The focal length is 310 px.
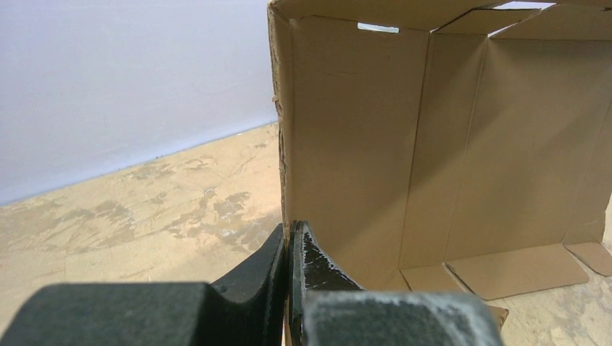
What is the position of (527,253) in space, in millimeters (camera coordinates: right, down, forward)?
(274, 99, 389)

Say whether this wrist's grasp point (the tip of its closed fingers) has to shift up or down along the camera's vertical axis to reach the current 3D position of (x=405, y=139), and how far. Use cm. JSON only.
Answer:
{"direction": "up", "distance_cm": 5.5}

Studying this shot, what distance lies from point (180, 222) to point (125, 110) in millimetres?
238

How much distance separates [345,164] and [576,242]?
379 millimetres

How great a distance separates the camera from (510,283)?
35.4cm

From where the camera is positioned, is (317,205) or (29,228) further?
(29,228)

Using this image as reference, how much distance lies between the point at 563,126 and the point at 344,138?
0.829 feet

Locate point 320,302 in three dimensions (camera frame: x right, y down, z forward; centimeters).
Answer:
(0.1, 1.4, 3.4)

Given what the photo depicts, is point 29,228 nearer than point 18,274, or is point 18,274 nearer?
point 18,274

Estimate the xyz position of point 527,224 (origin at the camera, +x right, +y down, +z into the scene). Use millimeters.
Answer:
(265, 60, 376)

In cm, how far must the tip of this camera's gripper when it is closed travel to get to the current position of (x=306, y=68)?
9.7

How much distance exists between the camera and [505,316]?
0.321m

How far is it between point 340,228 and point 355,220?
0.017 meters

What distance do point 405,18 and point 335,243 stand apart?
17.4cm

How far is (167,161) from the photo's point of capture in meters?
0.543

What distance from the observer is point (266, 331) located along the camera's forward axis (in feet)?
0.217

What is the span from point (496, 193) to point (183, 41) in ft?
1.737

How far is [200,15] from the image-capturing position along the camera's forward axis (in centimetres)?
53.2

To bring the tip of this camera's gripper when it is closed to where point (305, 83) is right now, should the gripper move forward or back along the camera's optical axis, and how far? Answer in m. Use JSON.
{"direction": "forward", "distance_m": 0.045}

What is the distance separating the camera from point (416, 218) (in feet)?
1.051

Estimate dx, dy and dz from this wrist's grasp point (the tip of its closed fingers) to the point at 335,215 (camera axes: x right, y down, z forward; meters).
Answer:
(0.028, 0.008, 0.103)

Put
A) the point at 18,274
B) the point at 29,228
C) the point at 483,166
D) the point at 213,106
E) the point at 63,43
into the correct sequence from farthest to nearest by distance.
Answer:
1. the point at 213,106
2. the point at 63,43
3. the point at 29,228
4. the point at 18,274
5. the point at 483,166

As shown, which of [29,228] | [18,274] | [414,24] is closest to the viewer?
[414,24]

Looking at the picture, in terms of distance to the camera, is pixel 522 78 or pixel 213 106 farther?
pixel 213 106

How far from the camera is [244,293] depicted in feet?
0.229

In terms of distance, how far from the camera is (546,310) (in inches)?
13.06

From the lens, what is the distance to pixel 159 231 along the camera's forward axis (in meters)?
0.403
